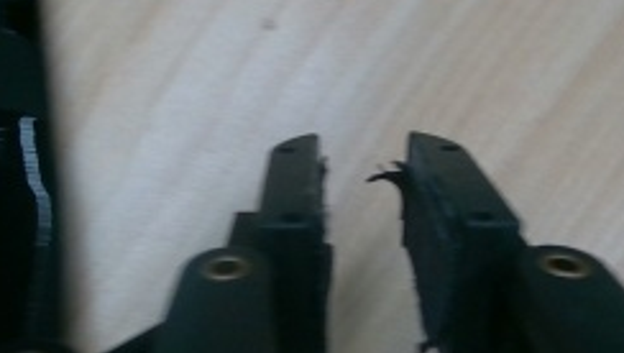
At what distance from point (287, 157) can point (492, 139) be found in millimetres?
64

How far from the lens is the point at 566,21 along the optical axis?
15.5 centimetres

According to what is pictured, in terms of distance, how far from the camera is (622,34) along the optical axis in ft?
0.501

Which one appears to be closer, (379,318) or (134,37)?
(379,318)

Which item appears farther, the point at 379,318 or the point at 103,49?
the point at 103,49

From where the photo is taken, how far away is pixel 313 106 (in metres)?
0.145

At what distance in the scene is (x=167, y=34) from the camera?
6.08 inches

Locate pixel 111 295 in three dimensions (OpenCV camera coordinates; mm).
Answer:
(-45, 27, 126)

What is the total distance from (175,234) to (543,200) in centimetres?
8.9

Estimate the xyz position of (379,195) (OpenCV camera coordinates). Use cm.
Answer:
(1.6, 0.5, 13.4)

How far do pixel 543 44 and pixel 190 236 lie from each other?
0.351ft

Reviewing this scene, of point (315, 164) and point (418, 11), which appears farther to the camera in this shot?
point (418, 11)

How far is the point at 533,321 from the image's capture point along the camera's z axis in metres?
0.068

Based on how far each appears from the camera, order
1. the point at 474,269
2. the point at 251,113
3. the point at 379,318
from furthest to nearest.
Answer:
the point at 251,113, the point at 379,318, the point at 474,269

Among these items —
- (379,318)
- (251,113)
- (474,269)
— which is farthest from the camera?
(251,113)

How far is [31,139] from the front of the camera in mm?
143

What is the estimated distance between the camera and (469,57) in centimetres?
15.0

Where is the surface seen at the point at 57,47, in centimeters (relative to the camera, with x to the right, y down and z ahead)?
(-6.9, -3.5, 15.4)

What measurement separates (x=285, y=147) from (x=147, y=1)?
0.080 meters

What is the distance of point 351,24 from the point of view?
0.155 meters

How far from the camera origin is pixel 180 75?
149 mm

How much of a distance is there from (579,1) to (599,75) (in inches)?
0.99

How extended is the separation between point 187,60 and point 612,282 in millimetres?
117
